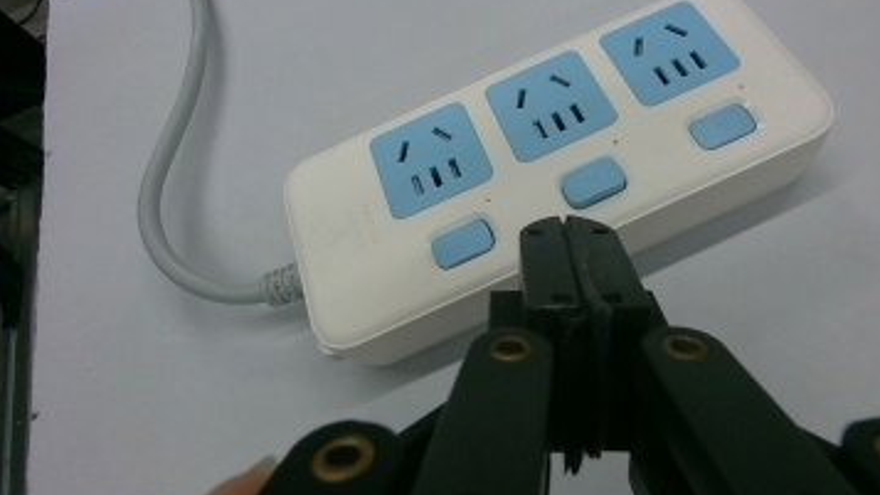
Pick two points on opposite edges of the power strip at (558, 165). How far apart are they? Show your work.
Physical size ~ 16.5 cm
Edge pixels: (302, 281), (794, 59)
Size in pixels = sqrt((794 - 302)**2 + (281 - 59)**2) = 540 px
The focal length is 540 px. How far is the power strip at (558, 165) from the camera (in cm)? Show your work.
Depth = focal length * physical size / size in pixels = 540 * 16.5 / 540 = 16.5 cm
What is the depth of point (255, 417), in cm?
17.6
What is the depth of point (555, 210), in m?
0.16
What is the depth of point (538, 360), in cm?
6.9
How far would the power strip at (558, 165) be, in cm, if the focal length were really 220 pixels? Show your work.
Depth = focal length * physical size / size in pixels = 220 * 16.5 / 540 = 6.7 cm
